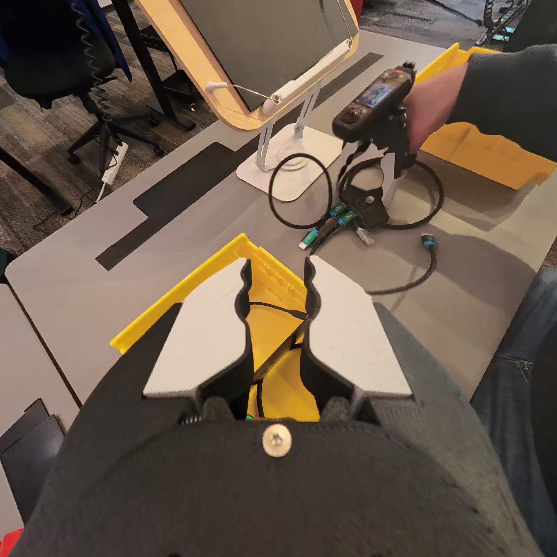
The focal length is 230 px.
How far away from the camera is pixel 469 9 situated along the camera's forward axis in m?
2.302

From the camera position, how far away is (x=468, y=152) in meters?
0.455

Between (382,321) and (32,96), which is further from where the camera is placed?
(32,96)

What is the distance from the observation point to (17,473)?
1.053 ft

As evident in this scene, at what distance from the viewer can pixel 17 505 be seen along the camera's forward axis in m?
0.306

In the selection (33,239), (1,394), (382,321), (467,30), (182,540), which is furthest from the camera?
(467,30)

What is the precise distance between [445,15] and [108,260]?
3.699m

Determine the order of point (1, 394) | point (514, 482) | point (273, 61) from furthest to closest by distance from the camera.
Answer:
1. point (1, 394)
2. point (273, 61)
3. point (514, 482)

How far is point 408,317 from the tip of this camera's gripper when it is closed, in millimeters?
304

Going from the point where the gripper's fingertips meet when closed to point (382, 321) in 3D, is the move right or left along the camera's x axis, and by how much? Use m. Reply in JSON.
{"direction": "right", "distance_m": 0.037}

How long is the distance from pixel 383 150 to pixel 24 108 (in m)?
3.300

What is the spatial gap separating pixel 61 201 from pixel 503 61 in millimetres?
2099

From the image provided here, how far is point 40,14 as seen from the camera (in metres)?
1.206

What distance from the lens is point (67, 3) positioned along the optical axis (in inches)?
47.38

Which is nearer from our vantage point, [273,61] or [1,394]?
[273,61]

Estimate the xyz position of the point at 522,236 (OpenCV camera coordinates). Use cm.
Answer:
(42.1, -7.3, 40.4)

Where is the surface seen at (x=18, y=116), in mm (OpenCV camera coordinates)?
(-2325, -1447, 2087)

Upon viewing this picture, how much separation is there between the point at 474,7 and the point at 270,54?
3.638 m

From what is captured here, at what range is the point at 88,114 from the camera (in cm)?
201.4

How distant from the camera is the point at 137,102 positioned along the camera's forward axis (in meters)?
2.032

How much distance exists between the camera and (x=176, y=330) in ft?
0.262

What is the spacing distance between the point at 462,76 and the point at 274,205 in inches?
12.78

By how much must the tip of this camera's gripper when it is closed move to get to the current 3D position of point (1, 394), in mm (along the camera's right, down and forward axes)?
(-435, 192, 224)

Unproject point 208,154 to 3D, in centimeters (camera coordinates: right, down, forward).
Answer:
(-17.1, -30.4, 57.1)

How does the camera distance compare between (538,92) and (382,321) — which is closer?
(382,321)

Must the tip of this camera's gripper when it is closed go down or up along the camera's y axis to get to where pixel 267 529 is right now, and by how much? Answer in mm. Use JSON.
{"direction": "down", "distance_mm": 52}

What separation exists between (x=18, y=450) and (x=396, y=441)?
1.739ft
